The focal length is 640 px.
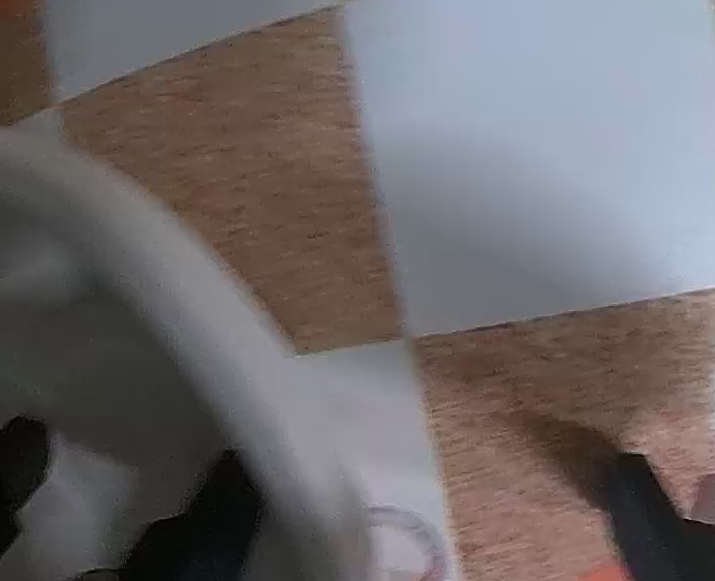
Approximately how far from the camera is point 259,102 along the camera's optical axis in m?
0.109

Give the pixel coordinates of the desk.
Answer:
[531,128]

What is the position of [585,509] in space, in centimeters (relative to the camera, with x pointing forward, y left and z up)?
(11.5, -4.5, -4.4)

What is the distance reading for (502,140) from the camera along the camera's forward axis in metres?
0.102

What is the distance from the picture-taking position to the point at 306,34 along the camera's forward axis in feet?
0.343

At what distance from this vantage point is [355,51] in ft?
0.339

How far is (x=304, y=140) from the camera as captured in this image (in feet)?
0.359

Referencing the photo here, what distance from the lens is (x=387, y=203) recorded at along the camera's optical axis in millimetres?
109

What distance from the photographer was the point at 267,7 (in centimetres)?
10.5

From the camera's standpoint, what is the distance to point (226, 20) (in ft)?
0.350
